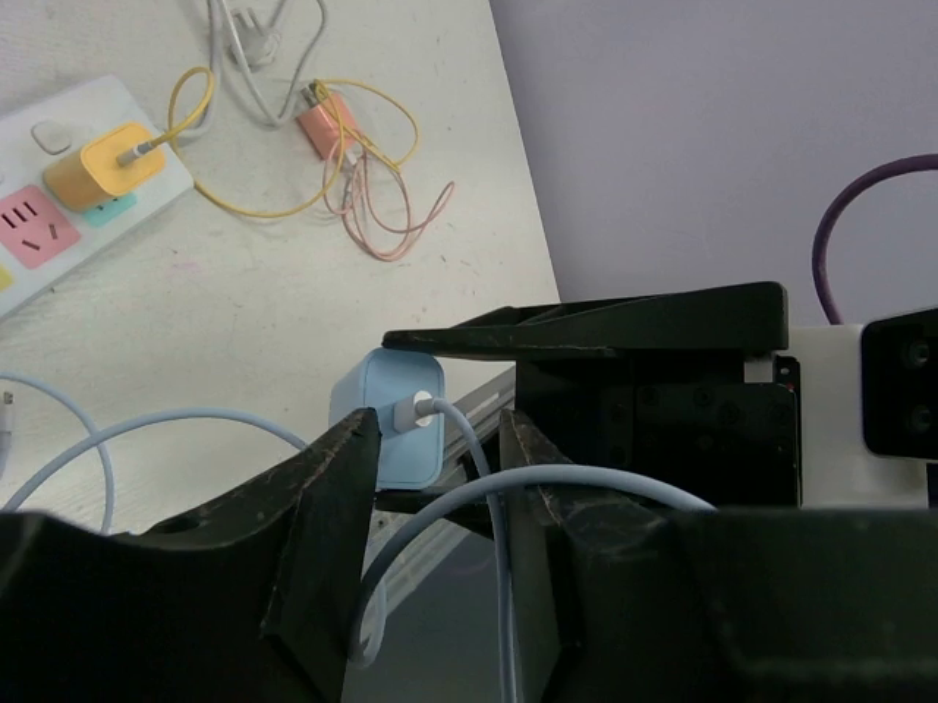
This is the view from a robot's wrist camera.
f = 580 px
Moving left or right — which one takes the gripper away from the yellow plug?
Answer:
Right
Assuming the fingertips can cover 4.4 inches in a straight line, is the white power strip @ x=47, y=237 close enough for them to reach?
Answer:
No
